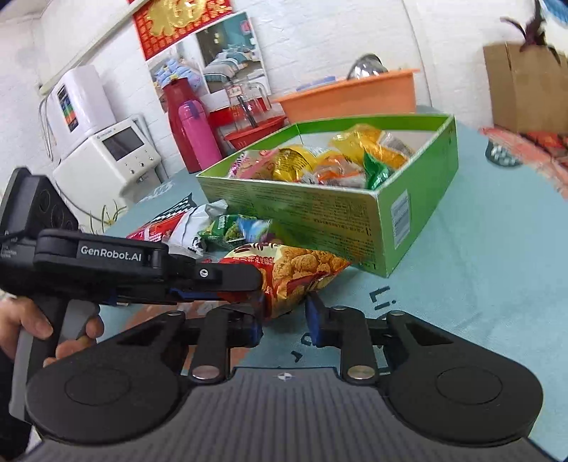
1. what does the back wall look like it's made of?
it looks like brick painted white.
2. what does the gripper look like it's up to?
handling a snack packet
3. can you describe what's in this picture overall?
a black gripper is reaching over a blue-grey tabletop with a shiny wrapped packet at its fingers. behind it there's an open box full of colorful packets, along with some bottles, an orange container and white devices. the wall at the back is white brick with a few pictures on it.
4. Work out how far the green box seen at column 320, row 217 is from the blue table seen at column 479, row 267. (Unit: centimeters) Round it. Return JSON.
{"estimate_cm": 13}
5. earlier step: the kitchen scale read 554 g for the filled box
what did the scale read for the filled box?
554 g
